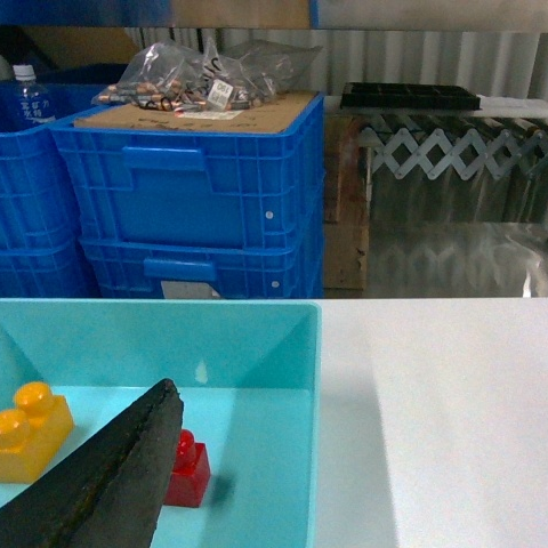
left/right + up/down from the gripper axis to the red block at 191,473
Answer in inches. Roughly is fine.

4 in left, 8 in down.

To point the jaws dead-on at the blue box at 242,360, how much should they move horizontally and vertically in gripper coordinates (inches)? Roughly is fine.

4 in left, 8 in down.

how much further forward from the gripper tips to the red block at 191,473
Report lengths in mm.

Approximately 139 mm.

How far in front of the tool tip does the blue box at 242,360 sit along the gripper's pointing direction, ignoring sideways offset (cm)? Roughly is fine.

Approximately 27 cm.

